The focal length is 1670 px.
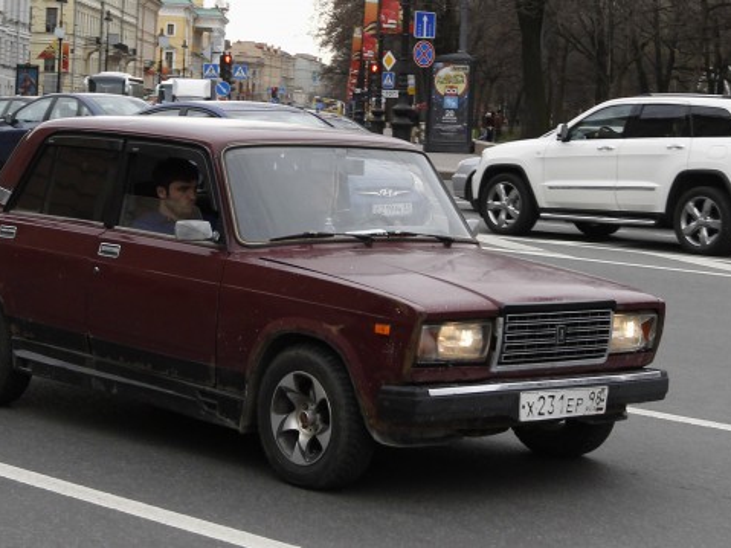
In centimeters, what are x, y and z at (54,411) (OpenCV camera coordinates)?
(-155, 68, 828)

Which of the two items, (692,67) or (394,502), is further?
(692,67)

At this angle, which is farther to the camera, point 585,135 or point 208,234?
point 585,135

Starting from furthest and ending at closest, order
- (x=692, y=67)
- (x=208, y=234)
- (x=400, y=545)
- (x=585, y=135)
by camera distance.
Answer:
(x=692, y=67)
(x=585, y=135)
(x=208, y=234)
(x=400, y=545)

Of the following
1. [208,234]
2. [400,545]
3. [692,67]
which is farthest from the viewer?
[692,67]

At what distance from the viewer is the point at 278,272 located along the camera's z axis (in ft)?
22.0

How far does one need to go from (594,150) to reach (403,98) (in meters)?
17.1

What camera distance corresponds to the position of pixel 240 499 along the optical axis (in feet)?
21.1

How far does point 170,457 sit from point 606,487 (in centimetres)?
187

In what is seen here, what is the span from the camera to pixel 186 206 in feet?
24.4

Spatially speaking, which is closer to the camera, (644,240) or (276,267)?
(276,267)

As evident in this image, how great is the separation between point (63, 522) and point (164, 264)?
1.60 metres

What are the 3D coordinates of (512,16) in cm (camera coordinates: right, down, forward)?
(631, -1111, 7202)

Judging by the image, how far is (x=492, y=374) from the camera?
21.1ft

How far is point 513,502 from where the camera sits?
662cm

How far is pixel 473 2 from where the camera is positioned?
2911 inches

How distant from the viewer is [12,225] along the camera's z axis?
8.19m

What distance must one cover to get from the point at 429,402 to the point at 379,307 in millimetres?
405

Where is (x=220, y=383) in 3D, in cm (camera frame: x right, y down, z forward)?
(-60, 46, 694)

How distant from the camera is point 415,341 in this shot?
6.21m

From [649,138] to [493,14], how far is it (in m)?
54.5

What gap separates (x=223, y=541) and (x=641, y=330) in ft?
7.24

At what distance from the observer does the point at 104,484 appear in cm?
662
